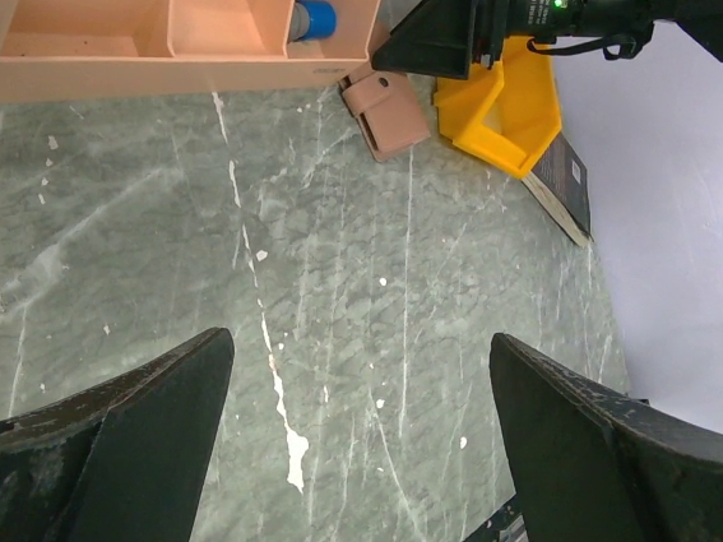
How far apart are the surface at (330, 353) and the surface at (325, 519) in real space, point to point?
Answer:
10.7 centimetres
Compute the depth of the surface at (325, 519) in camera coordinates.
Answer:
31.8 centimetres
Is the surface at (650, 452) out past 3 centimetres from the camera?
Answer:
Yes
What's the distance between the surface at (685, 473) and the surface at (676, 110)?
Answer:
78.4 centimetres
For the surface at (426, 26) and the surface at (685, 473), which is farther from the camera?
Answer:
The surface at (426, 26)
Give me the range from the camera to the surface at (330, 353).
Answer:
34.9 centimetres
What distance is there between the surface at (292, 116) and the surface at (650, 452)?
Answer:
34.2 centimetres
